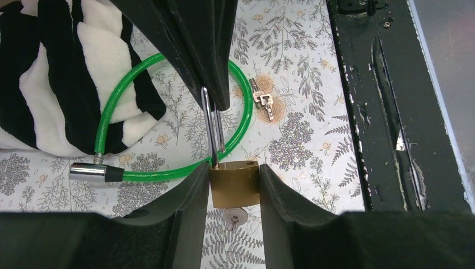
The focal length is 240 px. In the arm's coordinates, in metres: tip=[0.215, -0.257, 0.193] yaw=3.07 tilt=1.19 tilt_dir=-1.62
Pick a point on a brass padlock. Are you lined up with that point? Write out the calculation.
Brass padlock: at (235, 190)
Spot straight below the gripper: (235, 167)
Error right in the image: about 0.001 m
Error up in the image: about -0.014 m
Image right, in the arm's axes = (cos(yaw), sin(yaw)) = (cos(3.07), sin(3.07)) = (-0.997, 0.072)
Image up, in the arm's axes = (-sin(yaw), cos(yaw)) = (-0.072, -0.997)
Move = error right * image right + error up * image up = 0.001 * (-0.997, 0.072) + (-0.014) * (-0.072, -0.997) = (0.000, 0.014) m
New position = tip + move = (0.215, -0.257) + (0.000, 0.014) = (0.215, -0.243) m
Distance to move = sqrt(0.000^2 + 0.014^2) = 0.014 m
Lined up (within 0.02 m)? 0.014 < 0.02, so yes
